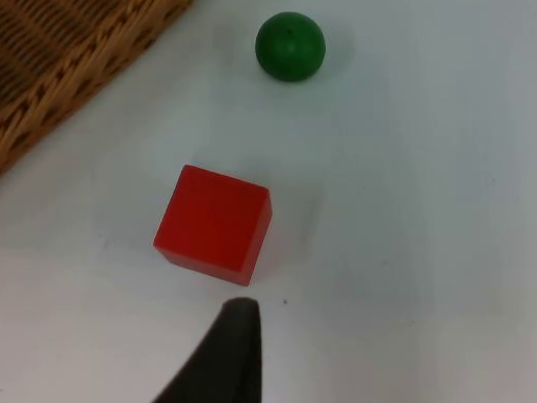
the green ball width (real): 4.4 cm
depth to the green ball: 39.0 cm
sensor-to-red cube distance: 33.8 cm
